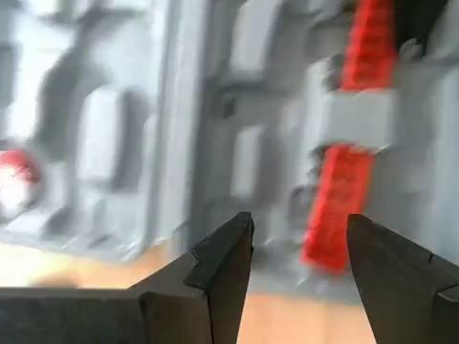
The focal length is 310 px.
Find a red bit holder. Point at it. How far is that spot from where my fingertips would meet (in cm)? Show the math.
Where the fingertips would meet: at (299, 229), depth ≈ 11.0 cm
Red bit holder: at (349, 161), depth ≈ 12.9 cm
Forward = object depth − fingertip depth = 12.9 − 11.0 = 1.9 cm
Right of the fingertips ≈ 2.3 cm
Down from the fingertips ≈ -2.5 cm
Total distance = √(forward² + right² + down²) = √(1.9² + 2.3² + (-2.5)²) = 3.9 cm
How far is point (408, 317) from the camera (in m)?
0.07
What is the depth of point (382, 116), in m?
0.13
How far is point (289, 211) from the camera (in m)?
0.14
